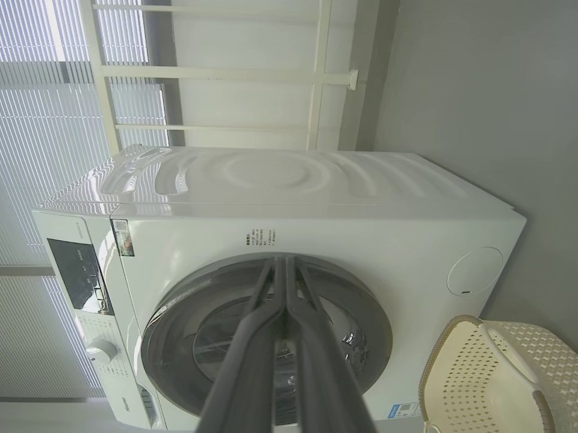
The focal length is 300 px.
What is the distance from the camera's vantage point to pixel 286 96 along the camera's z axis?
1.342 m

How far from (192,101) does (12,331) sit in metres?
1.962

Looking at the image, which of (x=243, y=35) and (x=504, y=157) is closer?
(x=504, y=157)

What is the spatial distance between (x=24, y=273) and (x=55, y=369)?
828 millimetres

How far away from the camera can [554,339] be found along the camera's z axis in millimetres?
461

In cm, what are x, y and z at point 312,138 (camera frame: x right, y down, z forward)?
(10.2, -36.0, 139.7)

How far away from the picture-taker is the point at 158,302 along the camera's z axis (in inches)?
19.77

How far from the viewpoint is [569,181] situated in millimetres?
474

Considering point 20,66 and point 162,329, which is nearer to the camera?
point 162,329

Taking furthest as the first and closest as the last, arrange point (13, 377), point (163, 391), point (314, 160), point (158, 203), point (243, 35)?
point (13, 377) → point (243, 35) → point (314, 160) → point (163, 391) → point (158, 203)

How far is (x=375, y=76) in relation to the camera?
1.157 m

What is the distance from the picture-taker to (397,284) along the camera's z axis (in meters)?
0.547

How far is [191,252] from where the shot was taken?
0.473 meters

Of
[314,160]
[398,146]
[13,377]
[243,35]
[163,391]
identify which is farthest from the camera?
[13,377]

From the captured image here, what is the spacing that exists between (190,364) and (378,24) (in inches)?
47.91

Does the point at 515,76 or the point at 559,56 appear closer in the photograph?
the point at 559,56

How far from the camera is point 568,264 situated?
46.6 cm

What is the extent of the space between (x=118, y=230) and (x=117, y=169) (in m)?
0.216

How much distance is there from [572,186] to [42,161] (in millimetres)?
1966

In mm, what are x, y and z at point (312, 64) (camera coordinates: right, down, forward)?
(97, -646, 1307)

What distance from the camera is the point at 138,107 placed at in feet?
4.264

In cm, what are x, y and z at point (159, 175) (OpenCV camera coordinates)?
(-26.3, -8.3, 59.2)

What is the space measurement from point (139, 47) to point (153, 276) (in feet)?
3.872
